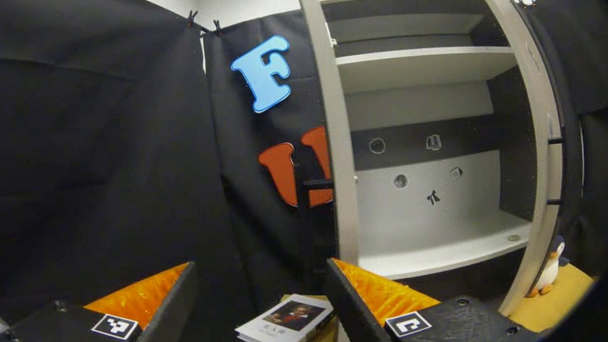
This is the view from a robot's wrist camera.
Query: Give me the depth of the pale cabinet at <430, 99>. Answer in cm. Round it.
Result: 62 cm, roughly.
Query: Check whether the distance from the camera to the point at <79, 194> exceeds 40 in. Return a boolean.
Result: False
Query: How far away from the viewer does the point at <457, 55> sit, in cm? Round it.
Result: It's 39 cm away.
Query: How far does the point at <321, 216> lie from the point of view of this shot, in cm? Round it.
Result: 106 cm, roughly.
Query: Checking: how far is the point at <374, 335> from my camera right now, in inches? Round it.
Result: The depth is 3 in.
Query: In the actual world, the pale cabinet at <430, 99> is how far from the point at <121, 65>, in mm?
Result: That's roughly 924 mm.
